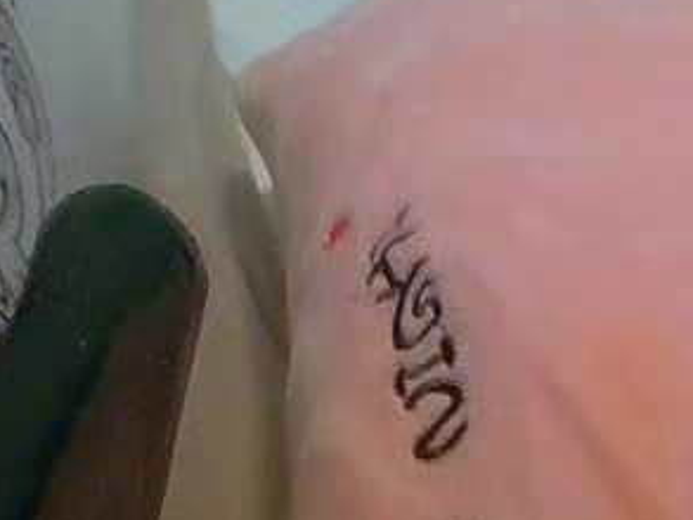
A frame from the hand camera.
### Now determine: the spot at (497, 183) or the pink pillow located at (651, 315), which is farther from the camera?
The spot at (497, 183)

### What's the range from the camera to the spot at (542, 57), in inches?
9.5 inches

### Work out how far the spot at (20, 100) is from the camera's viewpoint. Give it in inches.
9.7 inches

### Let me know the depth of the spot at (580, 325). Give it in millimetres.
163 millimetres

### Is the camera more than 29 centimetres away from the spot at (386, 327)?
No

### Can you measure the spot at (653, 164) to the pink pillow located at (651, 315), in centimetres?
4.5 centimetres

